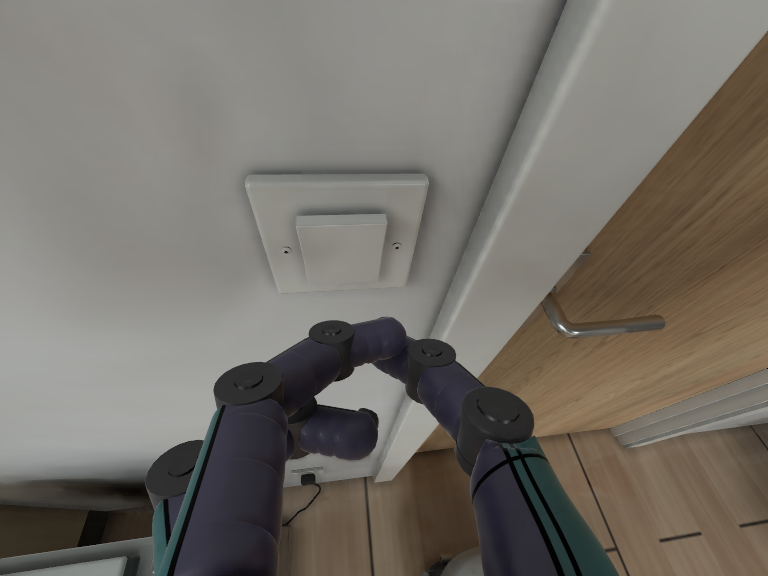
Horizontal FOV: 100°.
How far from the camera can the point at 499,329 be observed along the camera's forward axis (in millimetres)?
265

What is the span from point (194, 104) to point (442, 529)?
1294 mm

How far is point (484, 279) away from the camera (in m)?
0.20

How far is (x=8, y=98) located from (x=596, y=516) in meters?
1.57

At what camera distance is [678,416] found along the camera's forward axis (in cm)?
103.6

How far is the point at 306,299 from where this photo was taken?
23.5cm

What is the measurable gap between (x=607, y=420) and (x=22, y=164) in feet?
4.80

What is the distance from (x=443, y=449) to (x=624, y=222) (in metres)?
1.12

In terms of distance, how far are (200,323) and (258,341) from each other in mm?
49

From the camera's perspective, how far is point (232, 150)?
140 millimetres

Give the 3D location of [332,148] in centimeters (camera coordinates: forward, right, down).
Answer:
(14.5, -2.3, -6.2)

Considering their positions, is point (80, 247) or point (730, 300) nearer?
point (80, 247)

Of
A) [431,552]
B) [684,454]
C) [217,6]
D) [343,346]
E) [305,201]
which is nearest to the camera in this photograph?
[343,346]

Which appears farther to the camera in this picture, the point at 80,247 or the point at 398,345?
the point at 80,247

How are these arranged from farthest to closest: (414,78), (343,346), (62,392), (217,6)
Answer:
(62,392), (414,78), (217,6), (343,346)

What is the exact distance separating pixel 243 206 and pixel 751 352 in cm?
100.0

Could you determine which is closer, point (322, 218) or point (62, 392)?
point (322, 218)

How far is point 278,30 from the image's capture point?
0.357ft

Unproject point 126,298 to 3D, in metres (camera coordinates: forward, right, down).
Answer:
(0.210, -0.166, 0.007)

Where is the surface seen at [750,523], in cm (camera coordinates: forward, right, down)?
(113.7, 128.1, 82.3)

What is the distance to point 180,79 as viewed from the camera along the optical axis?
11.7 centimetres

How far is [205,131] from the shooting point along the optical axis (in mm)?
132

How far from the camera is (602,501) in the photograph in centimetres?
114.2
